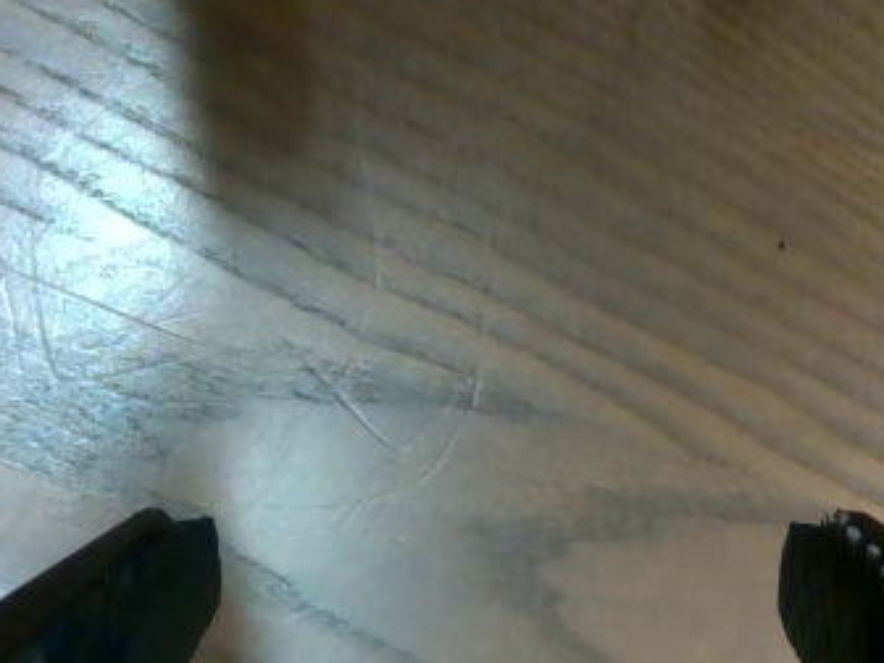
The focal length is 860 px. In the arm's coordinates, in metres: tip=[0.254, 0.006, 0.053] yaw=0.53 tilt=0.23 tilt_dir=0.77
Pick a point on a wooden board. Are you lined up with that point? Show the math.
Wooden board: pixel (509, 182)
Spot straight below the gripper: (420, 306)
Offset right in the picture ~ 0.016 m
Offset up in the picture ~ 0.023 m
Picture right, in the arm's axes = (cos(yaw), sin(yaw)) = (cos(0.53), sin(0.53)) = (0.863, 0.506)
Picture up, in the arm's axes = (-sin(yaw), cos(yaw)) = (-0.506, 0.863)
Move = offset right * picture right + offset up * picture up = 0.016 * (0.863, 0.506) + 0.023 * (-0.506, 0.863) = (0.002, 0.028) m
Target = tip + move = (0.254, 0.006) + (0.002, 0.028) = (0.256, 0.034) m
Distance to move = sqrt(0.002**2 + 0.028**2) = 0.028 m
Lined up (within 0.02 m)? 0.028 >= 0.02, so no
